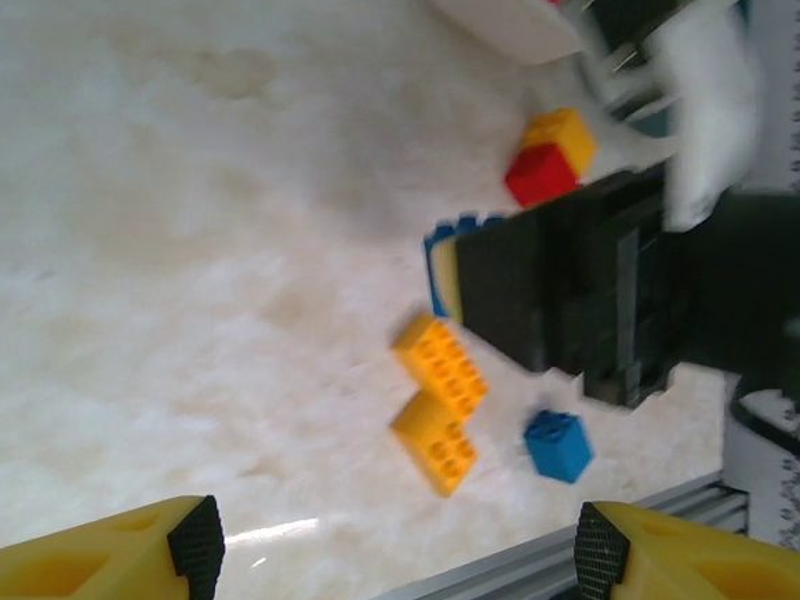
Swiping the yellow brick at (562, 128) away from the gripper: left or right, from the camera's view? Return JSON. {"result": "right"}
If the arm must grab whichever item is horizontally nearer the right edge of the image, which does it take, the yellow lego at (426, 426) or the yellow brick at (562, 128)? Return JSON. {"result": "the yellow brick"}
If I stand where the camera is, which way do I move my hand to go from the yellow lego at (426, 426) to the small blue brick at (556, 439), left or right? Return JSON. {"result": "right"}
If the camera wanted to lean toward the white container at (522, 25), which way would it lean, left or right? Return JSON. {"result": "right"}
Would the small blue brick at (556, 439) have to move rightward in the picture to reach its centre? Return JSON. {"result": "no"}
